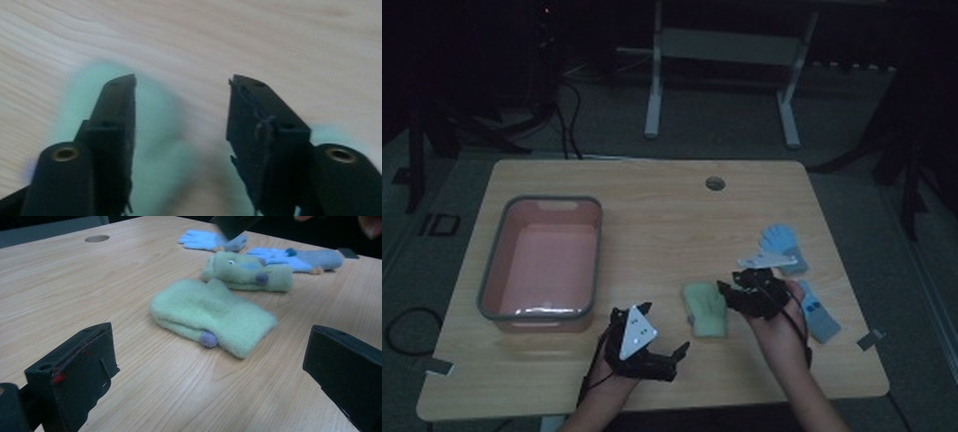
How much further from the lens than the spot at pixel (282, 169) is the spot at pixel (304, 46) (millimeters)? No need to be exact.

143 millimeters.

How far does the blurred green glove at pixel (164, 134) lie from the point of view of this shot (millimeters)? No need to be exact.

183 millimeters.

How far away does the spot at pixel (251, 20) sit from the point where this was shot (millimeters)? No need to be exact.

232 millimeters.

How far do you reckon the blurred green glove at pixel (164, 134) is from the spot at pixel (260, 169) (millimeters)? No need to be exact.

102 millimeters.

